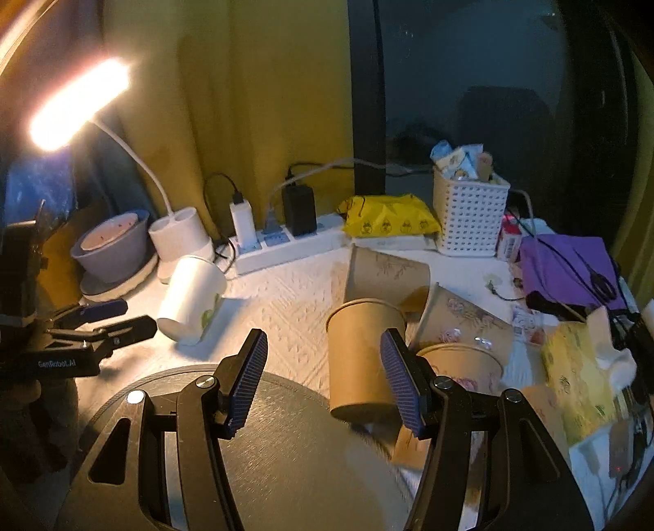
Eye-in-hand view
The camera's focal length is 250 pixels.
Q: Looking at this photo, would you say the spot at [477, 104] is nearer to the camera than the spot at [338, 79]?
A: No.
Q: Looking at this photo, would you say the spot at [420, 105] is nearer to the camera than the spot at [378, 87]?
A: No.
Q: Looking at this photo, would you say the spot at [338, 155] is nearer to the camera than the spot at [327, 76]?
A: No.
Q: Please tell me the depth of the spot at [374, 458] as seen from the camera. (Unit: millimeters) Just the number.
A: 142
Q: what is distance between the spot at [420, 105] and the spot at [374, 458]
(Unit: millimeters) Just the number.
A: 533
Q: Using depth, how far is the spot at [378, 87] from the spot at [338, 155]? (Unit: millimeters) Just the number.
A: 149
